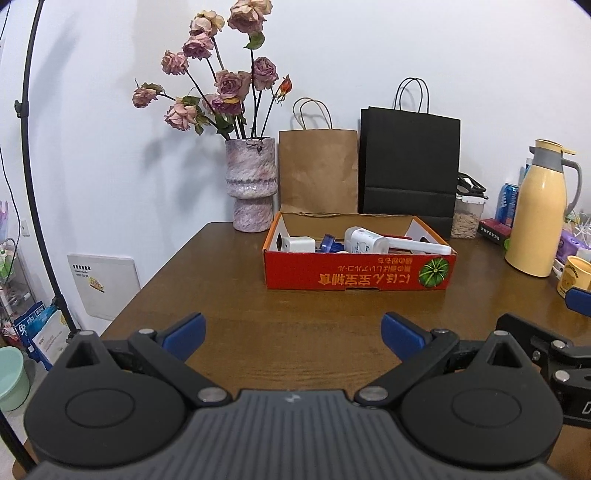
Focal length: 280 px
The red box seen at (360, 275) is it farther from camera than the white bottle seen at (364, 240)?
nope
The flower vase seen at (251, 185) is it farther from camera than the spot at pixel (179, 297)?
yep
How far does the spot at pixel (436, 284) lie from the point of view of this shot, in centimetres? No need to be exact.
43 centimetres or so.
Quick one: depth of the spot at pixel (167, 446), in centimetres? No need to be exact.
Approximately 4 centimetres.
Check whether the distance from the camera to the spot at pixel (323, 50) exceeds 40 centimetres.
yep
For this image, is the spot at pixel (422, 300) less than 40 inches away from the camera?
yep
